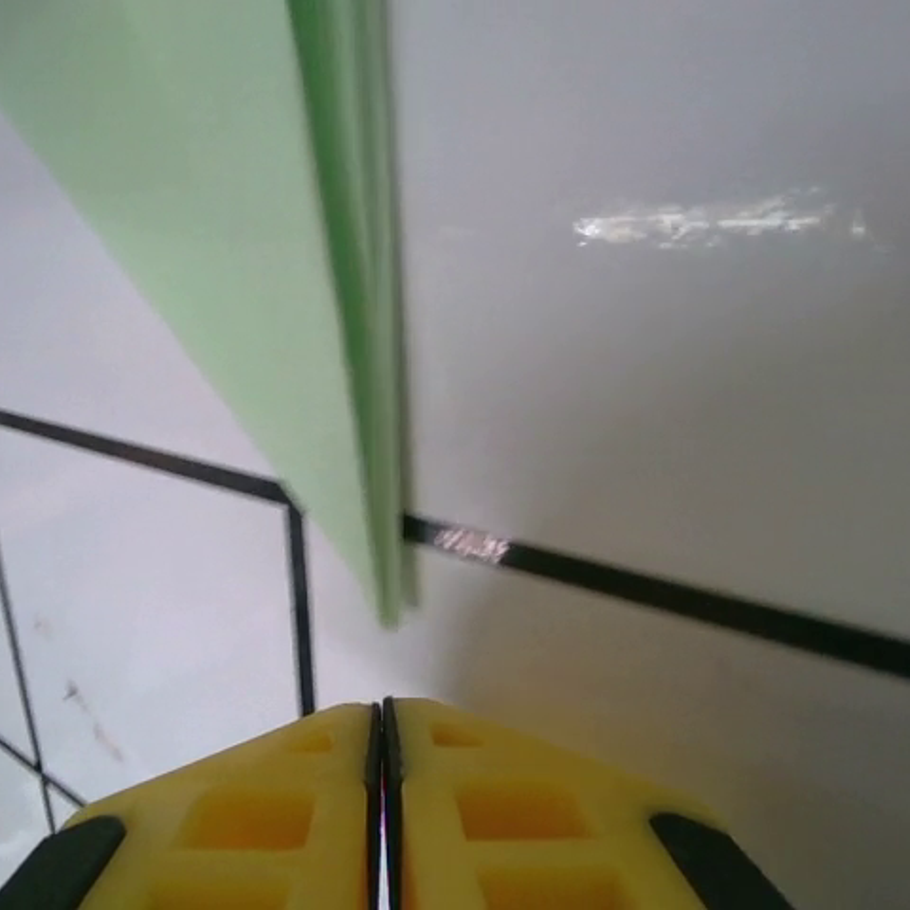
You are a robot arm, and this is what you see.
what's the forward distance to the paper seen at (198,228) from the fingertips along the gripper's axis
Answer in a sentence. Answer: To be level with the paper seen at (198,228), the gripper must still advance 4.1 centimeters.
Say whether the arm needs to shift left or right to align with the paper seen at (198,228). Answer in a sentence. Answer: The side of the gripper that the paper seen at (198,228) is on is the left.
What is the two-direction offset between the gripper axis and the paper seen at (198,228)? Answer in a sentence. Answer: The alignment correction needed for the paper seen at (198,228) in the gripper frame is 2.6 centimeters to the left and 5.5 centimeters up.
